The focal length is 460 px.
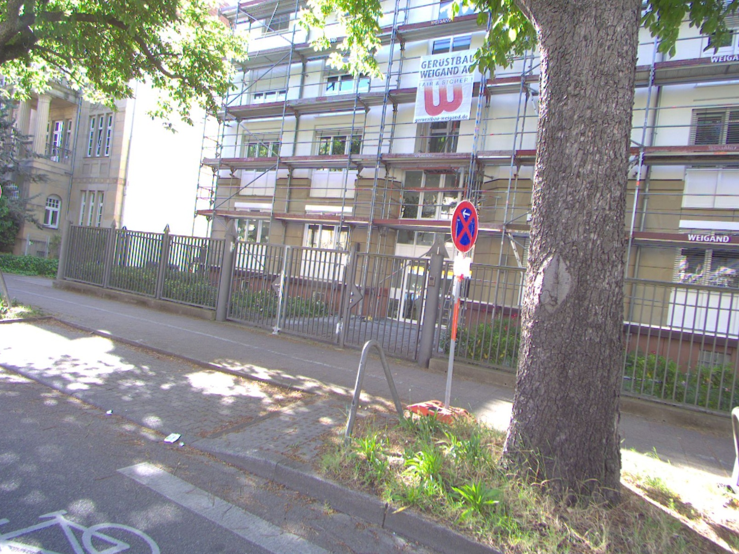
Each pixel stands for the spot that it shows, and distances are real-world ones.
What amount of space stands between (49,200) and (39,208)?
0.79 m

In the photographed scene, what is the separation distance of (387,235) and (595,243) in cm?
1294

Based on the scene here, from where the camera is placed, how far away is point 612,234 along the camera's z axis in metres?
3.15

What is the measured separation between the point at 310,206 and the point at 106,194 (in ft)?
44.2

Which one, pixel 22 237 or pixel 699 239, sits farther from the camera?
pixel 22 237

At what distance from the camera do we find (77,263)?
14.5m

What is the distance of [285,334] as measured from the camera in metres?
10.4

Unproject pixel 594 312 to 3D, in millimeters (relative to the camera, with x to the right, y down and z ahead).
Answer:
(1562, 236, 3150)

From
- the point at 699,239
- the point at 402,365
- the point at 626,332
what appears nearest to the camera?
the point at 626,332

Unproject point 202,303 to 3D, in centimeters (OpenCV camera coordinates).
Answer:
(-445, 69, 1214)

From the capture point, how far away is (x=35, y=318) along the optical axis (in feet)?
29.2

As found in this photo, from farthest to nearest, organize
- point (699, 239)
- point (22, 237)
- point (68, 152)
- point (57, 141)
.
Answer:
point (57, 141), point (68, 152), point (22, 237), point (699, 239)

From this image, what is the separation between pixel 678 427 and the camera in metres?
6.31

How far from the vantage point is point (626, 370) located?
3.31 metres

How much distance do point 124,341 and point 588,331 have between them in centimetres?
746

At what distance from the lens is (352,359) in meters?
8.51

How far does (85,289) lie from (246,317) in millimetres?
5351

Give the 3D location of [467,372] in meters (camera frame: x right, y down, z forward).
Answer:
(1.72, 1.62, 7.94)

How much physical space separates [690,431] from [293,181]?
14.9m

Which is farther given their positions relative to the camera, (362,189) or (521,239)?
(362,189)

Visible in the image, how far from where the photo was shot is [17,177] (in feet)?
81.7

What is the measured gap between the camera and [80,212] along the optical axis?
83.6 feet

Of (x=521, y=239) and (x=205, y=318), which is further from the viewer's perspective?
(x=521, y=239)
